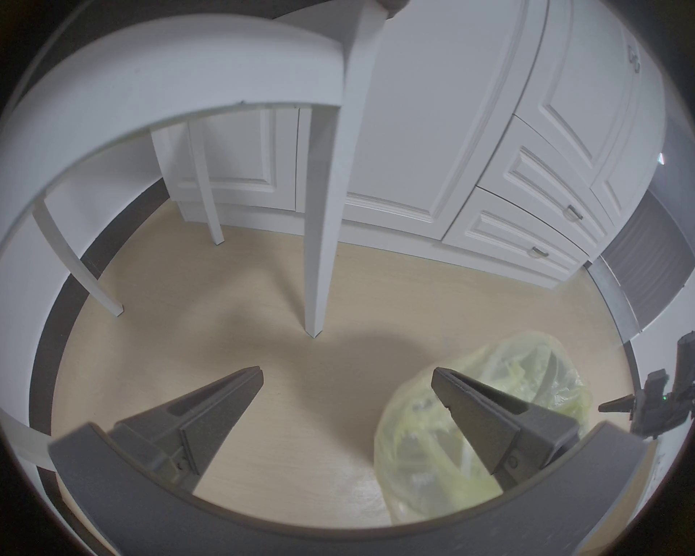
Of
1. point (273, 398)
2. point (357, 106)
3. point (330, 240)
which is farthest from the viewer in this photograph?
point (273, 398)

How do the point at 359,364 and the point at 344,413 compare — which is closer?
the point at 344,413

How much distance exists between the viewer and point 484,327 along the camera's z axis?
440 millimetres

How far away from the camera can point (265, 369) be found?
29.7 cm

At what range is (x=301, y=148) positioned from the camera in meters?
0.329

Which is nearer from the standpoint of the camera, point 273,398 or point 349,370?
point 273,398

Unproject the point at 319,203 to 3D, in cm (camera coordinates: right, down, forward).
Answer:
(-2.2, -6.0, 14.3)

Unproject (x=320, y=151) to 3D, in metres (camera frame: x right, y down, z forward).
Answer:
(-0.018, -0.086, 0.111)

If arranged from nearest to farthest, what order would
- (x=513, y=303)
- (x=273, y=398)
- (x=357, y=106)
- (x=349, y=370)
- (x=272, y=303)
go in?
(x=357, y=106), (x=273, y=398), (x=349, y=370), (x=272, y=303), (x=513, y=303)

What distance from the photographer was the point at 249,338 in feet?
1.065

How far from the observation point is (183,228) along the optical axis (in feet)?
1.538

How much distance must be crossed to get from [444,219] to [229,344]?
1.848ft

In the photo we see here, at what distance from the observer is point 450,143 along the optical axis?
0.295 metres

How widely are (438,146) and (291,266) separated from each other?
16.71 inches

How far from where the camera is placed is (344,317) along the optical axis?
0.392m

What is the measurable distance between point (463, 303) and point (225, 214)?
2.393 feet

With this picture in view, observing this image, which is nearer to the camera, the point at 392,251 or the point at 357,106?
the point at 357,106

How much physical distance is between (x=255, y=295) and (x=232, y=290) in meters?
0.057

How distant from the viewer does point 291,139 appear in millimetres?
313

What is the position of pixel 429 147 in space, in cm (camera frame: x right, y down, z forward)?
(16.3, -26.3, 30.9)

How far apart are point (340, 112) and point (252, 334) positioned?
0.365m

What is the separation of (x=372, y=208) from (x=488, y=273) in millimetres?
508

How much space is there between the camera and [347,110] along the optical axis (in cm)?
9.0
